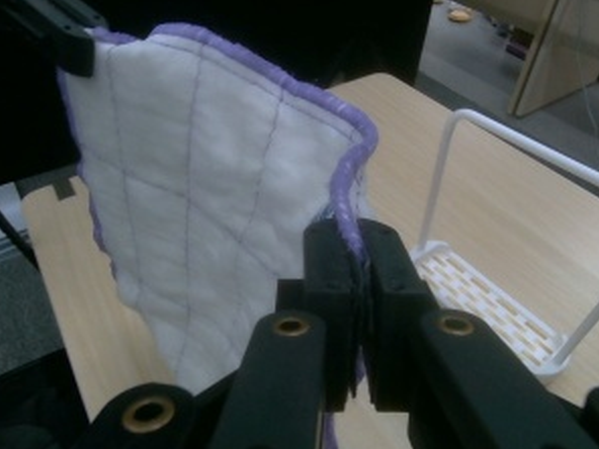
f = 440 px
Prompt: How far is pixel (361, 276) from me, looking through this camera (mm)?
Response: About 87 mm

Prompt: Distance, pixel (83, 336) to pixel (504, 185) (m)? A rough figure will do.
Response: About 0.51 m

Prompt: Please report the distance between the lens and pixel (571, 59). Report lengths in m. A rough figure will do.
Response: About 1.69 m

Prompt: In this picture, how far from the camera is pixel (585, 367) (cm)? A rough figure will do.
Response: About 38 cm

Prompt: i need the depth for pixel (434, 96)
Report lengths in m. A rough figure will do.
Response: About 1.90 m

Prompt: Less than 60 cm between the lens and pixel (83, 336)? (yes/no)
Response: Yes

